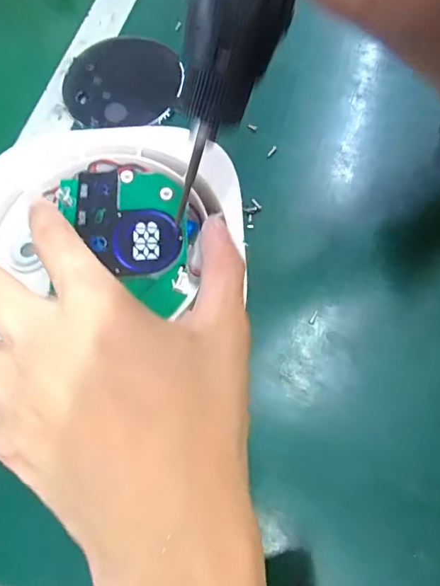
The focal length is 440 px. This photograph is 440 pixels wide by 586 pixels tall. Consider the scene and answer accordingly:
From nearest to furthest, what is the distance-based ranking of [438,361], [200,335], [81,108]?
1. [200,335]
2. [438,361]
3. [81,108]

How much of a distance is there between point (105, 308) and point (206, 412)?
0.051m

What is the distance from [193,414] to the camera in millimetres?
151

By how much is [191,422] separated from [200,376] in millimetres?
16

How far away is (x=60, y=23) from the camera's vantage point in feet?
1.543

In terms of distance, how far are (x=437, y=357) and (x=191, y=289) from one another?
0.566 ft

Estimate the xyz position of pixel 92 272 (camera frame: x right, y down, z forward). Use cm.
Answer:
(-4.8, -0.8, 16.5)

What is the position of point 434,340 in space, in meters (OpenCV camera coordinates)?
(0.140, 0.030, 0.286)

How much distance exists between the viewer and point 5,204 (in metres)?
0.233

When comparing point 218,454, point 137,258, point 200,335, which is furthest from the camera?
point 137,258

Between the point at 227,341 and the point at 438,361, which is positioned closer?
the point at 227,341

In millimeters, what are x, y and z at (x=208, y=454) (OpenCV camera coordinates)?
(-4, 52, 147)

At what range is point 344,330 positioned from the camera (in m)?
0.294

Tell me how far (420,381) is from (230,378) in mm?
168

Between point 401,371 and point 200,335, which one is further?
point 401,371

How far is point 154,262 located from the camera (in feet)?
0.697

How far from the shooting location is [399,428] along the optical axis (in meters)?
0.271

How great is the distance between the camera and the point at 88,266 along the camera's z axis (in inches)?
6.59

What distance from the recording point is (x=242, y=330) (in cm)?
17.8

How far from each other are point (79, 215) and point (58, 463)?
12.1 centimetres

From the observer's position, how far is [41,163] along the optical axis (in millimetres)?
238

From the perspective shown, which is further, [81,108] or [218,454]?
[81,108]
